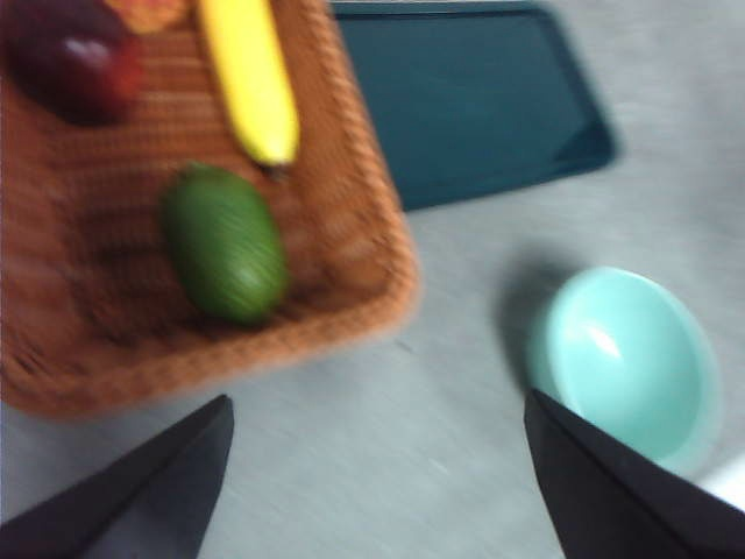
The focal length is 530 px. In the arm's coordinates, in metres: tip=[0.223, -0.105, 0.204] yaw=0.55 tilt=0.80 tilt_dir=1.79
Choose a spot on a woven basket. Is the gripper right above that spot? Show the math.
Woven basket: at (105, 332)
Going straight down, the gripper lands at: (274, 460)
Error right in the picture ≈ -0.091 m
Error up in the picture ≈ 0.060 m
Picture right, in the arm's axes = (cos(yaw), sin(yaw)) = (cos(0.55), sin(0.55)) = (0.853, 0.523)
Picture up, in the arm's axes = (-sin(yaw), cos(yaw)) = (-0.523, 0.853)
Move = error right × picture right + error up × picture up = -0.091 × (0.853, 0.523) + 0.060 × (-0.523, 0.853) = (-0.109, 0.004) m
Goal = tip + move = (0.223, -0.105) + (-0.109, 0.004) = (0.114, -0.101) m
Distance to move = √((-0.109)² + 0.004²) = 0.109 m
Lined up (within 0.02 m)? 0.109 ≥ 0.02, so no
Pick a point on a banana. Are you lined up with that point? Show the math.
Banana: at (239, 28)
Going straight down, the gripper lands at: (274, 460)
Error right in the picture ≈ -0.045 m
Error up in the picture ≈ 0.231 m
Picture right, in the arm's axes = (cos(yaw), sin(yaw)) = (cos(0.55), sin(0.55)) = (0.853, 0.523)
Picture up, in the arm's axes = (-sin(yaw), cos(yaw)) = (-0.523, 0.853)
Move = error right × picture right + error up × picture up = -0.045 × (0.853, 0.523) + 0.231 × (-0.523, 0.853) = (-0.159, 0.174) m
Goal = tip + move = (0.223, -0.105) + (-0.159, 0.174) = (0.064, 0.069) m
Distance to move = √((-0.159)² + 0.174²) = 0.236 m
Lined up (within 0.02 m)? 0.236 ≥ 0.02, so no
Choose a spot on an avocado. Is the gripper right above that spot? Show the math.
Avocado: at (226, 250)
Going straight down, the gripper lands at: (274, 460)
Error right in the picture ≈ -0.038 m
Error up in the picture ≈ 0.090 m
Picture right, in the arm's axes = (cos(yaw), sin(yaw)) = (cos(0.55), sin(0.55)) = (0.853, 0.523)
Picture up, in the arm's axes = (-sin(yaw), cos(yaw)) = (-0.523, 0.853)
Move = error right × picture right + error up × picture up = -0.038 × (0.853, 0.523) + 0.090 × (-0.523, 0.853) = (-0.079, 0.057) m
Goal = tip + move = (0.223, -0.105) + (-0.079, 0.057) = (0.144, -0.048) m
Distance to move = √((-0.079)² + 0.057²) = 0.097 m
Lined up (within 0.02 m)? 0.097 ≥ 0.02, so no
